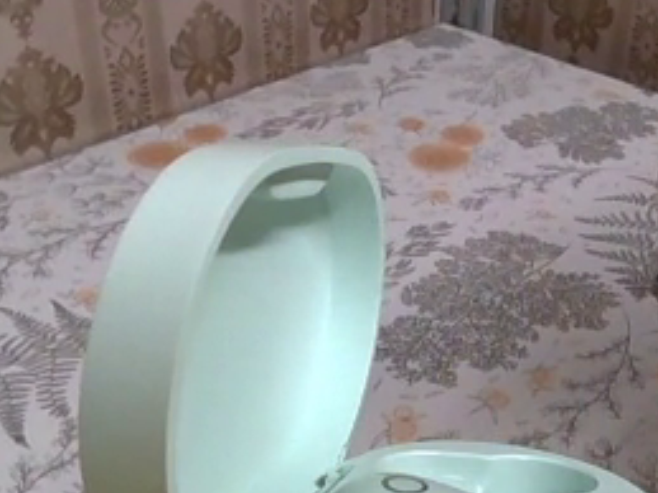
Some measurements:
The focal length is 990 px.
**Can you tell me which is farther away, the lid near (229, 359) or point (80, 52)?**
point (80, 52)

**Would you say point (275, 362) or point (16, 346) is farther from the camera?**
point (16, 346)

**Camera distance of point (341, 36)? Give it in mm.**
864 millimeters

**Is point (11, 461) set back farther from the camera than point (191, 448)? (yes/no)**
yes

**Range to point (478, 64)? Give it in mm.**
810 millimeters

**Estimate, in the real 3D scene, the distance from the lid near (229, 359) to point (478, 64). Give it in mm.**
741 millimeters

